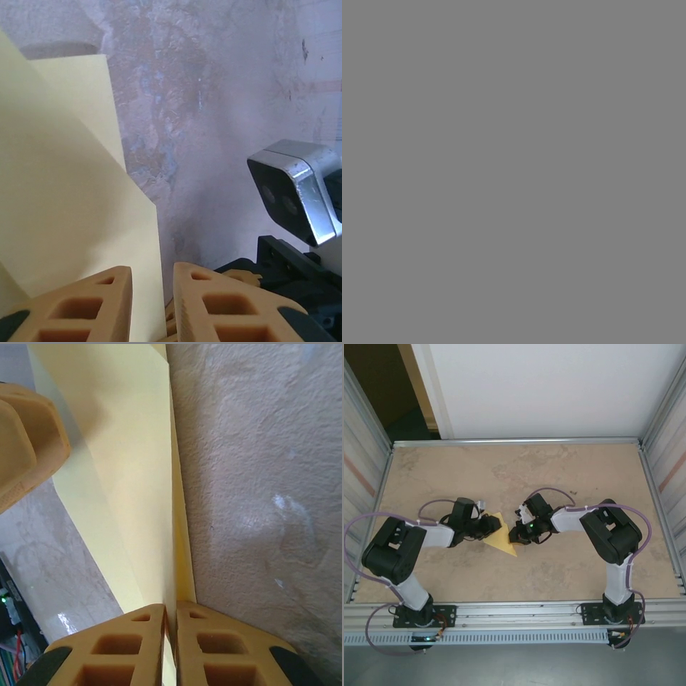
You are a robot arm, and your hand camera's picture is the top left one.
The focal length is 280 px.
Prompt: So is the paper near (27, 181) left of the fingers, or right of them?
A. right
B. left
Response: B.

